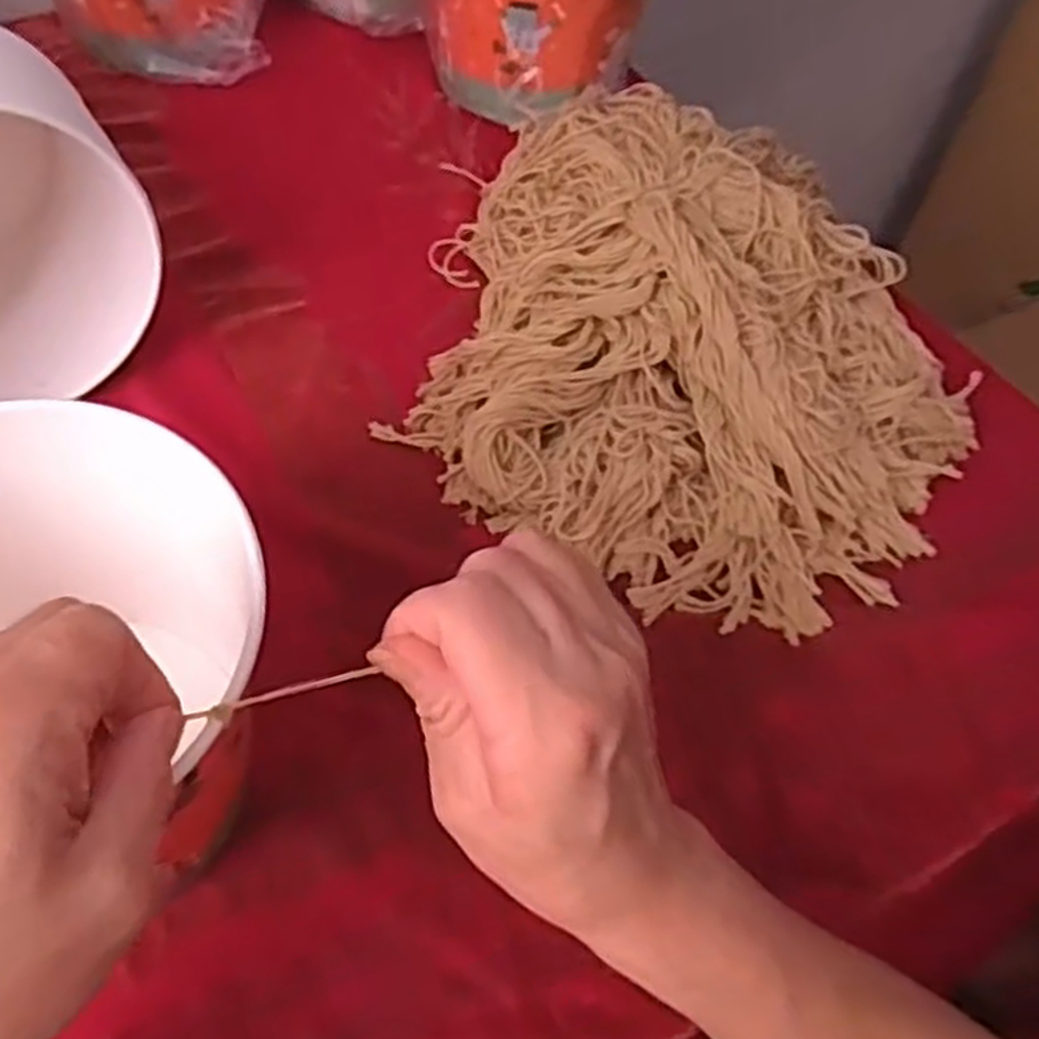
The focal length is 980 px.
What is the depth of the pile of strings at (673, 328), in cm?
50.5
